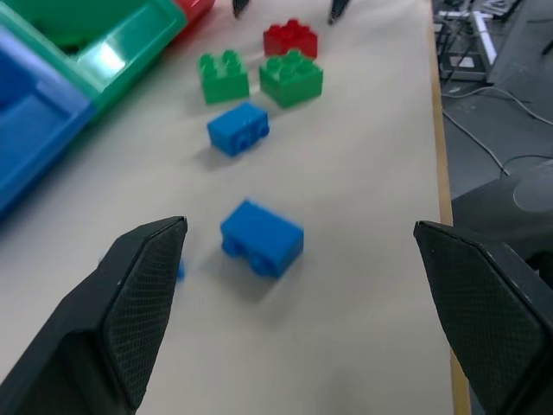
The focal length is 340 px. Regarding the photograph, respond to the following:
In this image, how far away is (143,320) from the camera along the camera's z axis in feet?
0.228

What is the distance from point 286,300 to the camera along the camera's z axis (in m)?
0.138

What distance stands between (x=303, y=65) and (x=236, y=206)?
0.119 metres

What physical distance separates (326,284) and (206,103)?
0.528 feet

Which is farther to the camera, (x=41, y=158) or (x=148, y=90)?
(x=148, y=90)

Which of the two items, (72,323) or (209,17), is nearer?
(72,323)

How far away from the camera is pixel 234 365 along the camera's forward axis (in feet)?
0.396

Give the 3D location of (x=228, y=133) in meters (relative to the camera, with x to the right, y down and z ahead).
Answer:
(-0.027, -0.043, 0.194)

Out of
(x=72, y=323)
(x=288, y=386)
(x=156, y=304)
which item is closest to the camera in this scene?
(x=72, y=323)

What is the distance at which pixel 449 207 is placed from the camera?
16.0 centimetres

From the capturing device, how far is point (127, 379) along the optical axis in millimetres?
63

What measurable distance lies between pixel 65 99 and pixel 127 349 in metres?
0.166

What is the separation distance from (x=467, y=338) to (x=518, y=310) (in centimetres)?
1.9

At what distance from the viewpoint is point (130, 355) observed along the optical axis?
6.4 centimetres

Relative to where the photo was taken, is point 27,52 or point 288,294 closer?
point 288,294

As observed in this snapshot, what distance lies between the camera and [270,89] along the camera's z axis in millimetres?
236

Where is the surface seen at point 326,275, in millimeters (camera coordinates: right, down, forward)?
(21, 28, 141)

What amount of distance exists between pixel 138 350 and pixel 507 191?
17.71 inches

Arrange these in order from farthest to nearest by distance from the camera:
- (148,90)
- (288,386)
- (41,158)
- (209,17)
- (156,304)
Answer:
(209,17) > (148,90) > (41,158) > (288,386) > (156,304)

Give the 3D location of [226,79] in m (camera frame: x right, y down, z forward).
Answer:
(-0.034, -0.088, 0.233)

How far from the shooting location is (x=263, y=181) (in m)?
0.185

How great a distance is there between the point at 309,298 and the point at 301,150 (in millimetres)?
95

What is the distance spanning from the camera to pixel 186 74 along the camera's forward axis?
0.880ft
